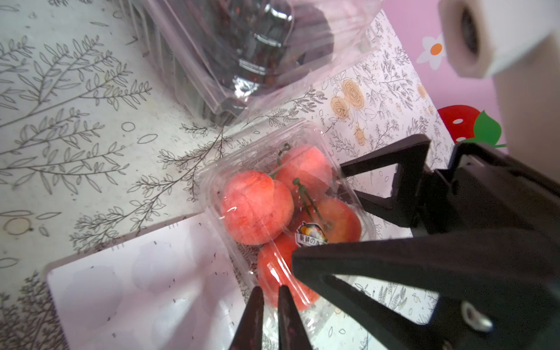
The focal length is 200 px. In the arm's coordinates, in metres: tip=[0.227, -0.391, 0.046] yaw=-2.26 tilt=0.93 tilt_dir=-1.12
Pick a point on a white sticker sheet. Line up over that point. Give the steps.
White sticker sheet: at (136, 288)
Going straight down, the gripper lands at: (250, 285)
Offset right in the image ≈ -0.058 m
Offset up in the image ≈ 0.001 m
Image right, in the arm's axes = (cos(yaw), sin(yaw)) = (cos(-2.26), sin(-2.26)) = (-0.636, -0.772)
Image up, in the arm's axes = (-sin(yaw), cos(yaw)) = (0.772, -0.636)
Move = offset right × image right + offset up × image up = -0.058 × (-0.636, -0.772) + 0.001 × (0.772, -0.636) = (0.038, 0.044) m
Target = tip + move = (0.227, -0.391) + (0.038, 0.044) = (0.265, -0.347) m
Length of the move = √(0.038² + 0.044²) = 0.058 m
Lined up already (within 0.02 m)? 0.058 ≥ 0.02, so no
